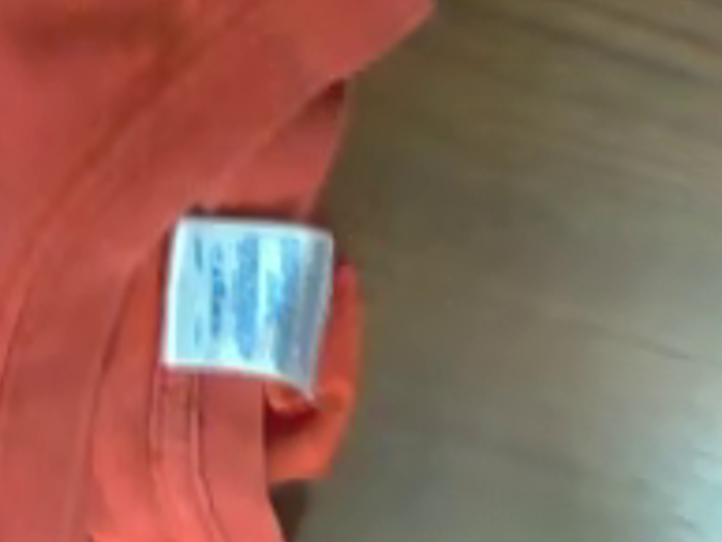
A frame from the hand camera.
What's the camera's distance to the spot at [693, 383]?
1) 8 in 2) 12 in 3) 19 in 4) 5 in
2
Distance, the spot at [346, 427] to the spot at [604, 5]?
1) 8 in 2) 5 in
2
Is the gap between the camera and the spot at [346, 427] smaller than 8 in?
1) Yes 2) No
2
